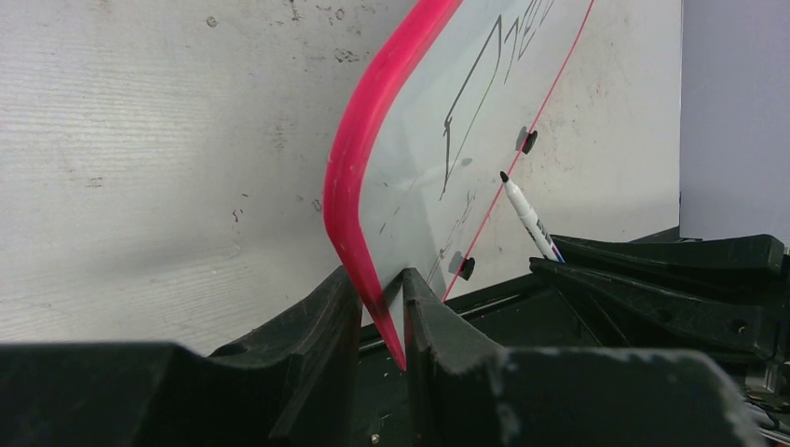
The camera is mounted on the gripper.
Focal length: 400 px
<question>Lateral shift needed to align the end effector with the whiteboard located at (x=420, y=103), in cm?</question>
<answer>1.2 centimeters right</answer>
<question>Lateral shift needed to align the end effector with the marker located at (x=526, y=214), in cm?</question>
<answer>8.4 centimeters right</answer>
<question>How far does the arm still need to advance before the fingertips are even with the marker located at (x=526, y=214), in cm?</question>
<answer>7.8 centimeters</answer>
